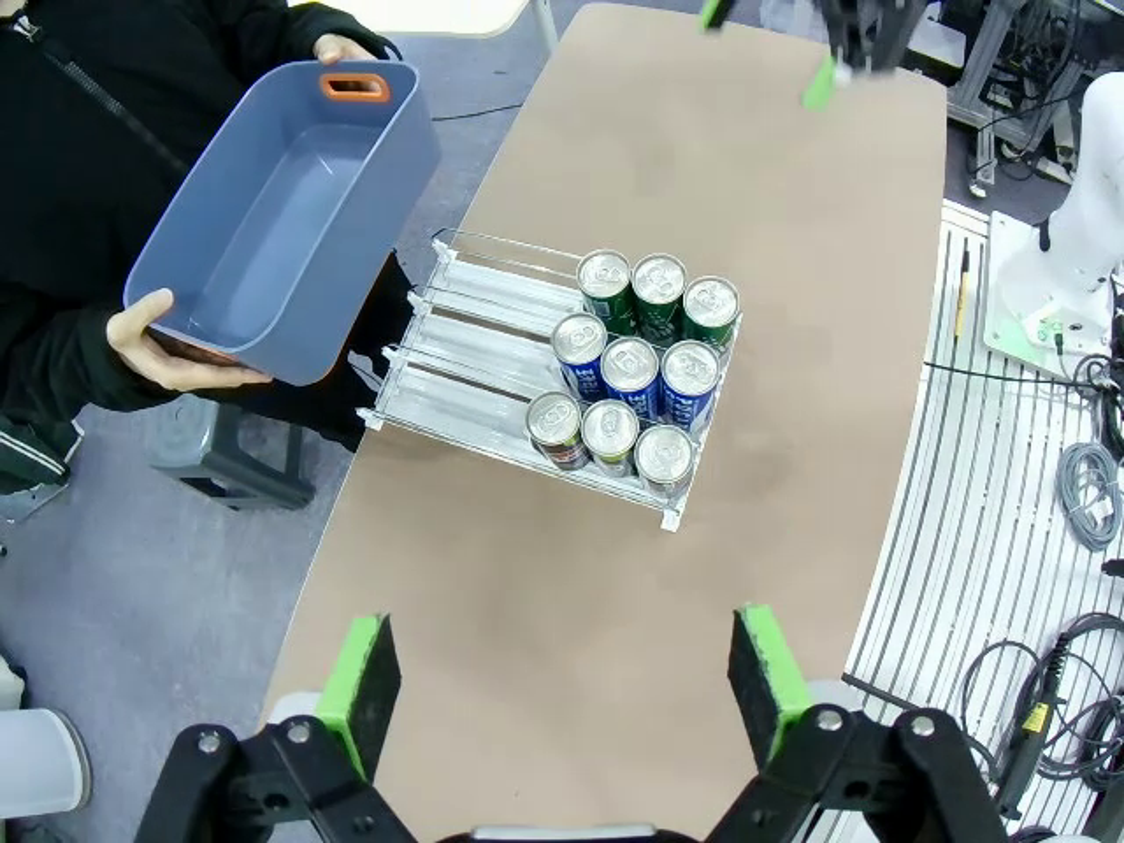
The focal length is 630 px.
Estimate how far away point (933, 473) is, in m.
0.740
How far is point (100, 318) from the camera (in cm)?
44.4
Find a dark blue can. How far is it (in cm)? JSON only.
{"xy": [629, 364], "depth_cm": 55.0}
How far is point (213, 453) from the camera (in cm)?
131.9
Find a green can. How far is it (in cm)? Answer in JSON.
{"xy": [603, 271], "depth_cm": 58.0}
